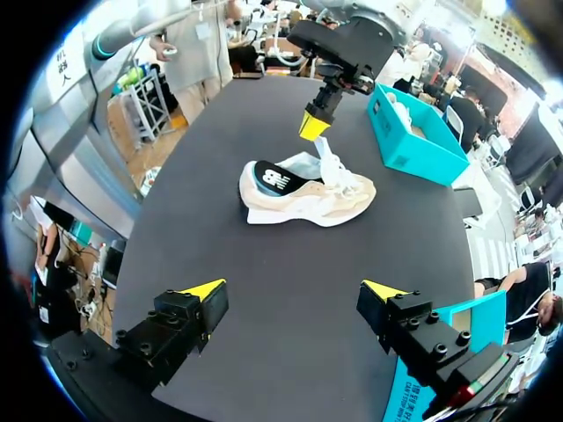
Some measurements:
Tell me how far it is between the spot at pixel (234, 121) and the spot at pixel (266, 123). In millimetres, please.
Approximately 110 mm.
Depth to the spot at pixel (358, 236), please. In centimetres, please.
Approximately 38.1 cm.
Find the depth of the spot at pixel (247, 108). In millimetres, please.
Approximately 569 mm.
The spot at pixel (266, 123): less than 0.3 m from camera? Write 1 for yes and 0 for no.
0
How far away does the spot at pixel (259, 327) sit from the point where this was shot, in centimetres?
Approximately 28.2 cm.
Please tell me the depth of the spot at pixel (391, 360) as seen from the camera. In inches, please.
Approximately 10.1 in.
